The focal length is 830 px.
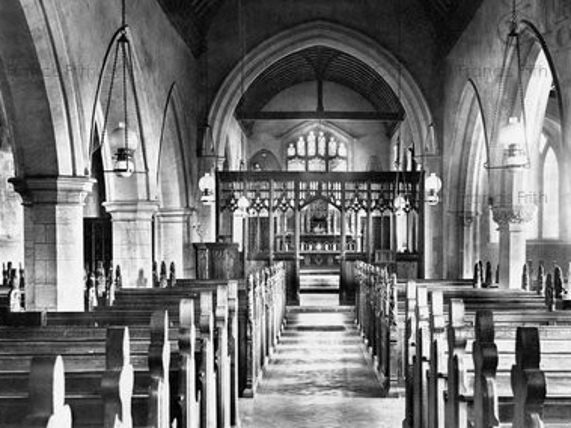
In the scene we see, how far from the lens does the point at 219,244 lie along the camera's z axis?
581 inches

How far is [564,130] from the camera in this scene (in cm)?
875

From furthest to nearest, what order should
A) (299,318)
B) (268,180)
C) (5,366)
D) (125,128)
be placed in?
1. (268,180)
2. (299,318)
3. (125,128)
4. (5,366)

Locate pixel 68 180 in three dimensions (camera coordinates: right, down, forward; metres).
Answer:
(-2.18, -0.34, 8.28)

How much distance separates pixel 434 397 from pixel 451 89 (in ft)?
36.4

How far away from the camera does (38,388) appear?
1.64 metres

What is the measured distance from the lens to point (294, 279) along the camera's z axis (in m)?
16.7

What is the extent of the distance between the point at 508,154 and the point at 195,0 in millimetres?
7882

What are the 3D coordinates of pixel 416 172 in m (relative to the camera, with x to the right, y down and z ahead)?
(2.61, -0.83, 16.70)

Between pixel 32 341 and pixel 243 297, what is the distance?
3.86 meters

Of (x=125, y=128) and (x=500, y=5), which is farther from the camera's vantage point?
(x=500, y=5)

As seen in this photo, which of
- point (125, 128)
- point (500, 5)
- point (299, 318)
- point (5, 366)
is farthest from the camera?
point (299, 318)

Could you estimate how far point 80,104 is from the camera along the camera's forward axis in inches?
336

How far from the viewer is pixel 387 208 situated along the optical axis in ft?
56.0

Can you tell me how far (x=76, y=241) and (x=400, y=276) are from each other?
9.26 meters

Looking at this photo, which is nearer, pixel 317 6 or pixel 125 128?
pixel 125 128

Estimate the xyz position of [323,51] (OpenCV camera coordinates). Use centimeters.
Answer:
(94, -405, 2080)

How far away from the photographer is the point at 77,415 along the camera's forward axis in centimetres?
294

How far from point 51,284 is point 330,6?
9.62 metres

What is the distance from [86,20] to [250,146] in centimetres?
1904

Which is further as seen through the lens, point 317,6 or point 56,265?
point 317,6

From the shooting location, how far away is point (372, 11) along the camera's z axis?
52.6 feet

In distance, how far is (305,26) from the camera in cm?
1602
